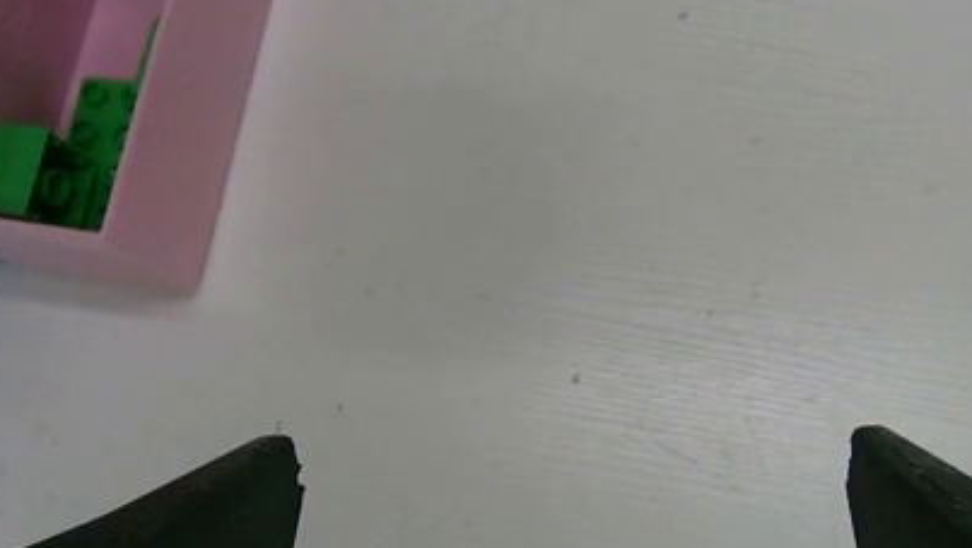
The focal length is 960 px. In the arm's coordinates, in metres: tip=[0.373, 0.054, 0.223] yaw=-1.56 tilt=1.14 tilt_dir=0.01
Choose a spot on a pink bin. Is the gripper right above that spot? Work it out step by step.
Pink bin: pixel (39, 18)
Going straight down, the gripper lands at: (592, 527)
Gap right in the picture ≈ -0.203 m
Gap up in the picture ≈ 0.182 m
Picture right, in the arm's axes = (cos(yaw), sin(yaw)) = (cos(-1.56), sin(-1.56)) = (0.011, -1.000)
Picture up, in the arm's axes = (-sin(yaw), cos(yaw)) = (1.000, 0.011)
Move = gap right × picture right + gap up × picture up = -0.203 × (0.011, -1.000) + 0.182 × (1.000, 0.011) = (0.180, 0.205) m
New position = tip + move = (0.373, 0.054) + (0.180, 0.205) = (0.553, 0.259) m
Distance to move = √(0.180² + 0.205²) = 0.273 m
Lined up (within 0.02 m)? 0.273 ≥ 0.02, so no
